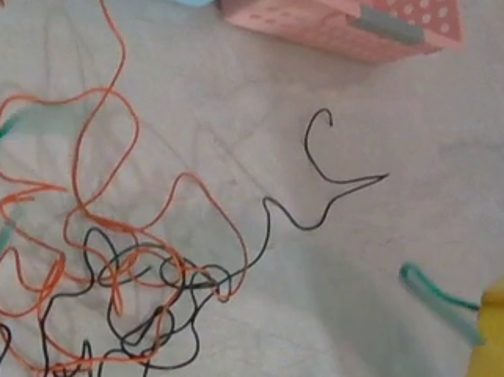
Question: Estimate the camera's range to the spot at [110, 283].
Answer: 34.9 centimeters

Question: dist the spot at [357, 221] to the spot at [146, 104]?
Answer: 21.1 centimeters

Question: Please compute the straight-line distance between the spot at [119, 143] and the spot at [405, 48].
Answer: 26.4 centimeters

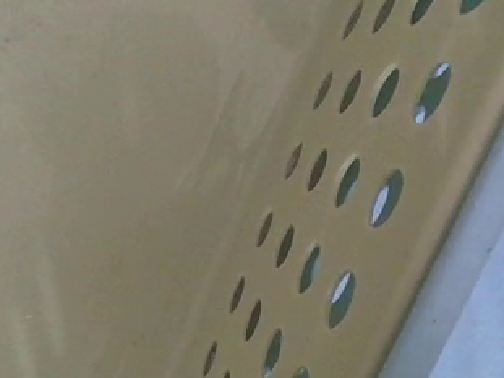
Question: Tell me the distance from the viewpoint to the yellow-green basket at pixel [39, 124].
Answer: 14.2 centimeters

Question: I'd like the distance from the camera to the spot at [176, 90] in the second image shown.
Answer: 14.5 centimeters

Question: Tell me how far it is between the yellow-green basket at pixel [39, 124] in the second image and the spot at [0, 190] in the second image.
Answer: 1.7 centimeters

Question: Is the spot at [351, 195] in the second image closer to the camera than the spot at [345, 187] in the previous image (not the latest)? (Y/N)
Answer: Y

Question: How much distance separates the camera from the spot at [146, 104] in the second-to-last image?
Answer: 38.9 centimeters

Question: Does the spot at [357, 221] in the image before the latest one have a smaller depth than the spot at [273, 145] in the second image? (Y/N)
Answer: N

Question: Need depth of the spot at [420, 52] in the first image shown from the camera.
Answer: 52.0 centimeters

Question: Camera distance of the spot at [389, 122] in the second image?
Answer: 9.5 centimeters

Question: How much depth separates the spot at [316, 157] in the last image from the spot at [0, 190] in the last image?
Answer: 2.4 centimeters

